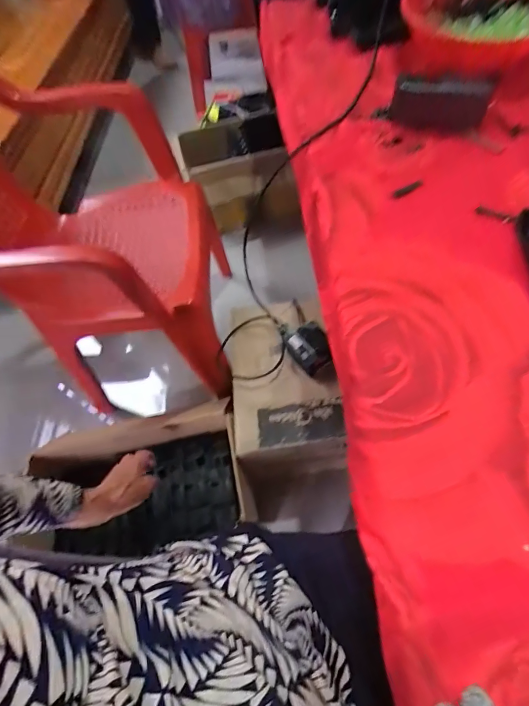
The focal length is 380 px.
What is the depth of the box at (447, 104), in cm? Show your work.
Opposite edges: (390, 102), (488, 108)
True size ≈ 14.7 cm
Apparent size = √((488 − 390)² + (108 − 102)²) = 98 px
Depth = focal length × true size / apparent size = 380 × 14.7 / 98 = 57.0 cm
